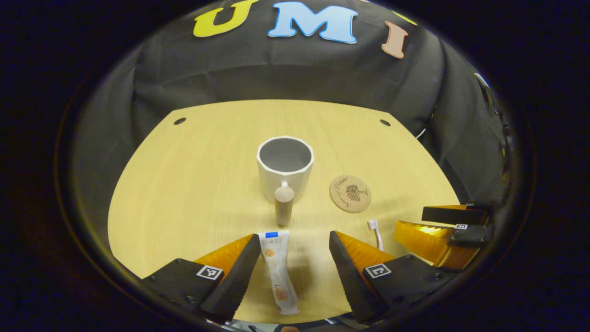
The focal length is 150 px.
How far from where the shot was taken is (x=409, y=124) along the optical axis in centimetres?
67.2

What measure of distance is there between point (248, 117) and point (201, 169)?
0.28m

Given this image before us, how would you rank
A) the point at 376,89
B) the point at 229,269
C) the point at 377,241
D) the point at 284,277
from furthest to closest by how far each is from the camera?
the point at 376,89, the point at 377,241, the point at 284,277, the point at 229,269

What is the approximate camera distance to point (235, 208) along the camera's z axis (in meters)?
0.25

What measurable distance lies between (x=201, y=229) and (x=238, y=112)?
47.3cm

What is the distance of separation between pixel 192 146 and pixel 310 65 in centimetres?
59.3

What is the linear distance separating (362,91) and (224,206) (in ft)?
2.52

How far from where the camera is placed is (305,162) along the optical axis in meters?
0.24

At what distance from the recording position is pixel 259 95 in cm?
61.6

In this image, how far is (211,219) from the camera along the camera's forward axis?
22.8 centimetres

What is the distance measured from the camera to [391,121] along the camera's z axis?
2.003ft

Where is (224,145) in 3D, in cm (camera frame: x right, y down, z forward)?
(-19.0, -7.7, 36.1)

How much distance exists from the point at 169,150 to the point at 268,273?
45.5 centimetres

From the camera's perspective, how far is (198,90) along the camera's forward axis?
541 mm

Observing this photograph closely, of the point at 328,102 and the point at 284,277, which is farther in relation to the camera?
the point at 328,102

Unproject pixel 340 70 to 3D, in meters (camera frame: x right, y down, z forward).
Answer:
(0.209, -0.520, 0.498)

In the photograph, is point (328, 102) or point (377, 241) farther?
point (328, 102)

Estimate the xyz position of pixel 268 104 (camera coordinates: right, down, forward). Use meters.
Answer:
(-0.114, -0.321, 0.562)

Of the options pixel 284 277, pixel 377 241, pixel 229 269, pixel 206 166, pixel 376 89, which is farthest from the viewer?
pixel 376 89

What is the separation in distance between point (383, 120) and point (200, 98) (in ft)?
3.17

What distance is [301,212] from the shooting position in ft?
0.86

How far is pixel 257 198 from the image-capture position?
0.27m

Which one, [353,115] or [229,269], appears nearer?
[229,269]
